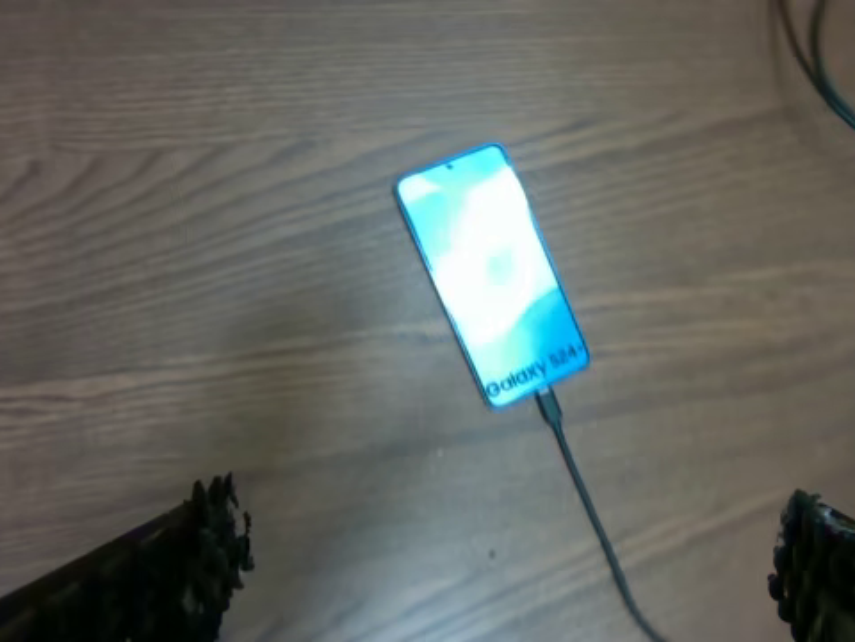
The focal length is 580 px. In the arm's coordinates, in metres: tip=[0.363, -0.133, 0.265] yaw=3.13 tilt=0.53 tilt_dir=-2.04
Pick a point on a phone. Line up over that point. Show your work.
Phone: at (465, 205)
Where the gripper would land: (399, 382)
Error right in the picture ≈ 0.040 m
Error up in the picture ≈ 0.111 m
Picture right, in the arm's axes = (cos(yaw), sin(yaw)) = (cos(3.13), sin(3.13)) = (-1.000, 0.012)
Picture up, in the arm's axes = (-sin(yaw), cos(yaw)) = (-0.012, -1.000)
Move = error right × picture right + error up × picture up = 0.040 × (-1.000, 0.012) + 0.111 × (-0.012, -1.000) = (-0.041, -0.111) m
Goal = tip + move = (0.363, -0.133) + (-0.041, -0.111) = (0.322, -0.244) m
Length of the move = √((-0.041)² + (-0.111)²) = 0.118 m
Already lined up (within 0.02 m)? 0.118 ≥ 0.02, so no
